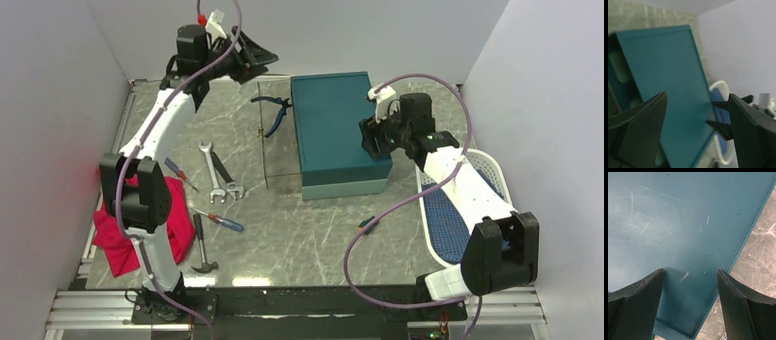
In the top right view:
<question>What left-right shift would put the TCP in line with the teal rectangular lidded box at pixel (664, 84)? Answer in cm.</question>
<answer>left by 7.7</answer>
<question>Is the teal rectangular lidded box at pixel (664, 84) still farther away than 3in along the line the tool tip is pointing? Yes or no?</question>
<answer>yes</answer>
